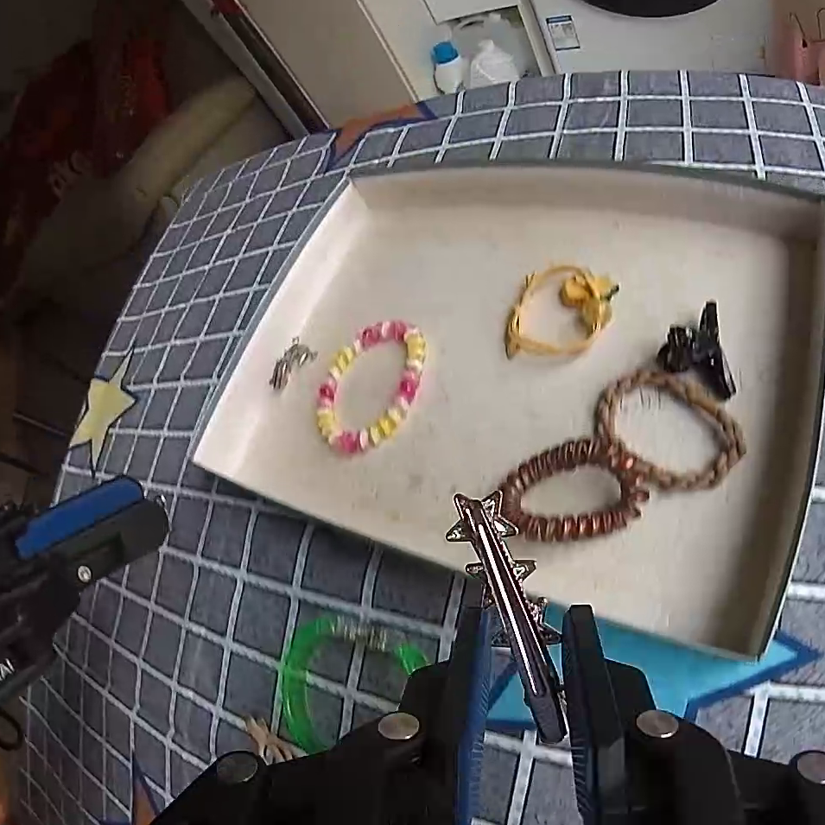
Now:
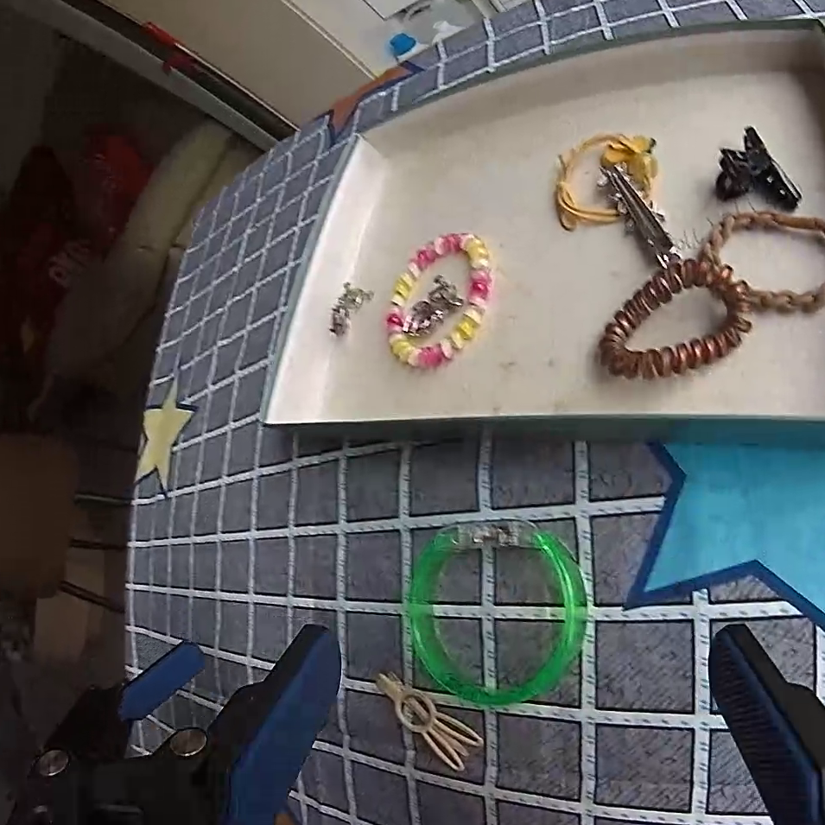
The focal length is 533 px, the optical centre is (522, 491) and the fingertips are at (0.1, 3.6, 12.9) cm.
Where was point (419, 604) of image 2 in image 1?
[294, 669]
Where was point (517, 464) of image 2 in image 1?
[401, 573]
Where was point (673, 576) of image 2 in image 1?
[510, 713]
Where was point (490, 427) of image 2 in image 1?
[377, 541]
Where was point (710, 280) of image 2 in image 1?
[614, 464]
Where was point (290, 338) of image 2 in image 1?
[235, 369]
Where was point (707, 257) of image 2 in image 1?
[617, 444]
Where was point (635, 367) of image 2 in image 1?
[522, 525]
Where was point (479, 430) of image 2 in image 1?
[370, 538]
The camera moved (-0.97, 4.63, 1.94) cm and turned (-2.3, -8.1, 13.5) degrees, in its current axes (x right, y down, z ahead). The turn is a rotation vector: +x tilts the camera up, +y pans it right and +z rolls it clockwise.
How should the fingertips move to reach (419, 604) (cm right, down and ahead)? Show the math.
Same point in image 1: (294, 669)
Lens distortion: too large to triangulate
Depth by eye ≈ 22.1 cm
Right of the camera ≈ -4.4 cm
Down from the camera ≈ 4.8 cm
Offset = (right, down, depth) - fingertips = (-4.4, 4.8, 22.1) - (0.1, 3.6, 12.9) = (-4.5, 1.2, 9.2) cm
Would the fingertips close on that exact spot? no
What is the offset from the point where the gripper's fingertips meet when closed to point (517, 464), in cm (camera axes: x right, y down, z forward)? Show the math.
Same point in image 1: (401, 573)
Lens distortion: small
Without the rotation = (401, 573) rotated by (2.3, 8.1, -13.5) degrees = (497, 567)
Parallax in y = 567 - 464 = 103 px
Pixels from centre = 567 - 491 = 76 px
Depth = (focal length × move down - pixels from centre × move ahead) / parallax = (533 × 4.63 - 76 × 1.94) / 103 = (2467.79 - 147.44) / 103 = 2320.35 / 103 = 22.5 cm
Right of the camera = (x - centre x) × depth / focal length = (517 - 522) × 22.5 / 533 = -0.2 cm
Down from the camera = (y - centre y) × depth / focal length = (464 - 491) × 22.5 / 533 = -1.1 cm
Offset = (right, down, depth) - fingertips = (-0.2, -1.1, 22.5) - (0.1, 3.6, 12.9) = (-0.3, -4.7, 9.6) cm
Would the fingertips close on that exact spot? no
